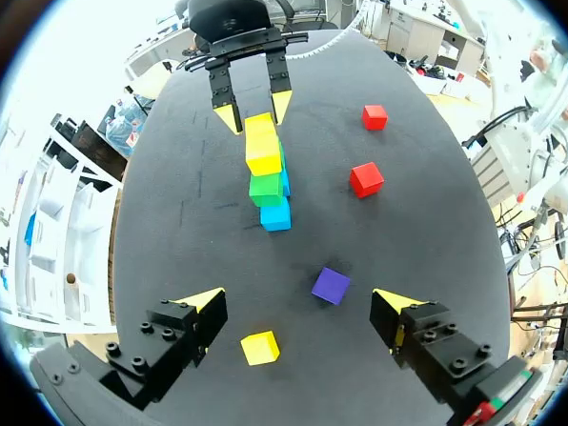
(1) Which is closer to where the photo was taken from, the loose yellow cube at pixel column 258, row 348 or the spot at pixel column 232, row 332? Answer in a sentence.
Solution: Between the loose yellow cube at pixel column 258, row 348 and the spot at pixel column 232, row 332, the lens is nearest to the loose yellow cube at pixel column 258, row 348.
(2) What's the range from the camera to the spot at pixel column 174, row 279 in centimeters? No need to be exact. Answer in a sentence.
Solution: The camera is separated from the spot at pixel column 174, row 279 by 24 cm.
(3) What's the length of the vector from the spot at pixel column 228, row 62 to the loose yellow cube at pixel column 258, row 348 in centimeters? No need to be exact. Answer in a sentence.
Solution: Taking depth into account, the spot at pixel column 228, row 62 and the loose yellow cube at pixel column 258, row 348 are 30 cm apart.
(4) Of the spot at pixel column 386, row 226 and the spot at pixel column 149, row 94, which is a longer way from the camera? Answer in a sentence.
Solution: Of the spot at pixel column 386, row 226 and the spot at pixel column 149, row 94, the camera is farther from the spot at pixel column 149, row 94.
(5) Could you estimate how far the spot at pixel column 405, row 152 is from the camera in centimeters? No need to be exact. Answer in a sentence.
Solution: From the viewpoint of this photo, the spot at pixel column 405, row 152 is 26 cm away.
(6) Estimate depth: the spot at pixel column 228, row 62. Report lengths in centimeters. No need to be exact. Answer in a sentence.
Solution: The spot at pixel column 228, row 62 has a depth from the camera of 17 cm.
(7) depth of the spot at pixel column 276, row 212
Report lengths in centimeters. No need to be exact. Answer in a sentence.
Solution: The spot at pixel column 276, row 212 is at a depth of 22 cm.
